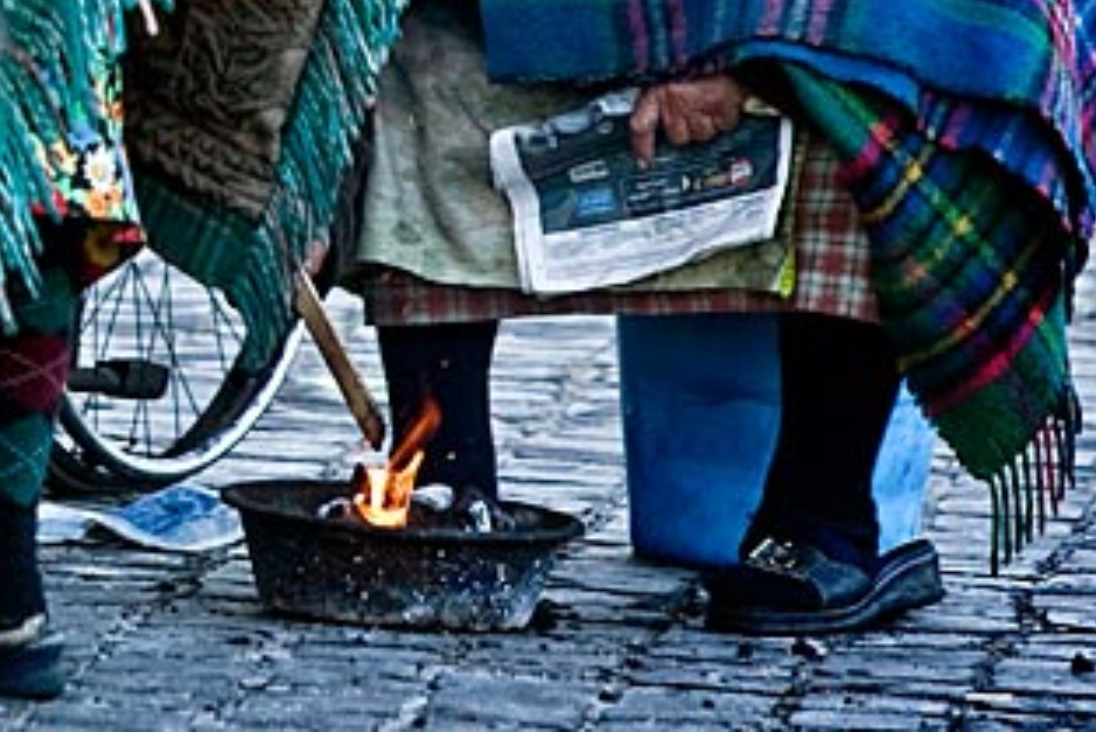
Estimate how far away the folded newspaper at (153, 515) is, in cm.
1093.1
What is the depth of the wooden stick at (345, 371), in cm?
1057.3
